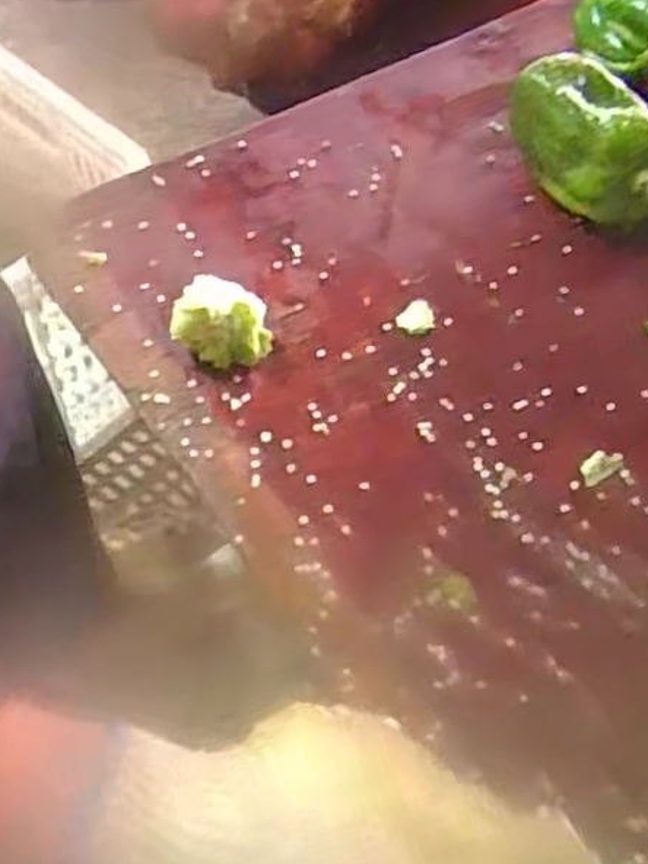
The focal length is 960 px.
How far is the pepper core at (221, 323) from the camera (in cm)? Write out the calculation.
Edges: (169, 331), (271, 331)
Physical size ~ 5.7 cm
Size in the image = 271 - 169 = 102 px
Depth = focal length * physical size / size in the image = 960 * 5.7 / 102 = 53.6 cm
